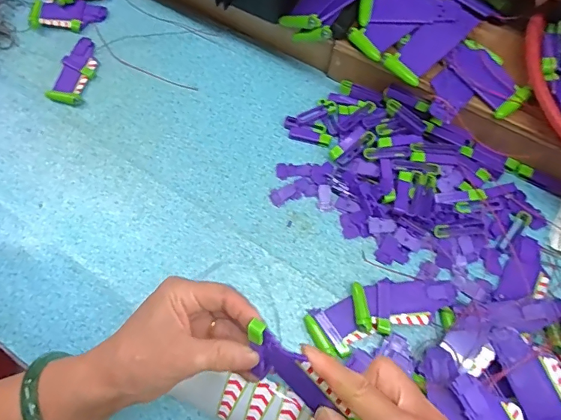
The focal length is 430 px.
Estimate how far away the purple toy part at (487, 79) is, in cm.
40.1
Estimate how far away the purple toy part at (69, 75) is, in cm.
50.9
